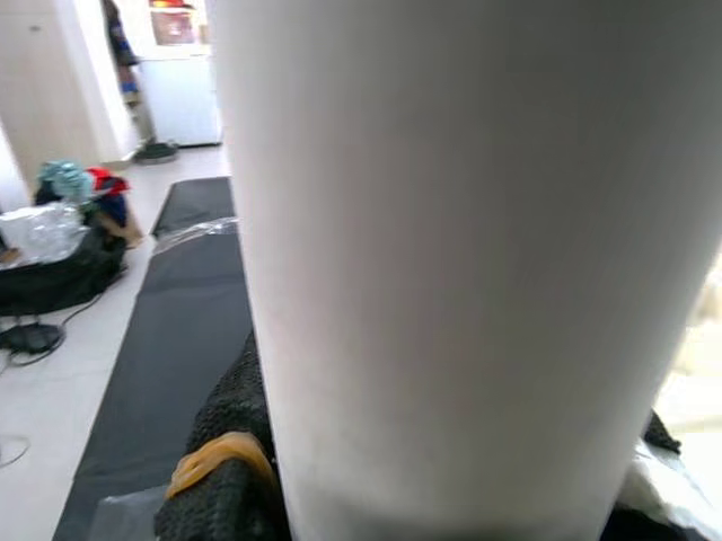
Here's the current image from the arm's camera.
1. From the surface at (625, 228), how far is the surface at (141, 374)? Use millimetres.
approx 317 mm
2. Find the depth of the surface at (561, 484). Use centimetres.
Close to 6.1 cm.
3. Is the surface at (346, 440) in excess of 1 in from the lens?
yes
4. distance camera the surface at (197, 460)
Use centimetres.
It's 6.6 cm away.
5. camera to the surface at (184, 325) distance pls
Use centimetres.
That's 34.8 cm.
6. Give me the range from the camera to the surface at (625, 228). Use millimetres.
48 mm or so.
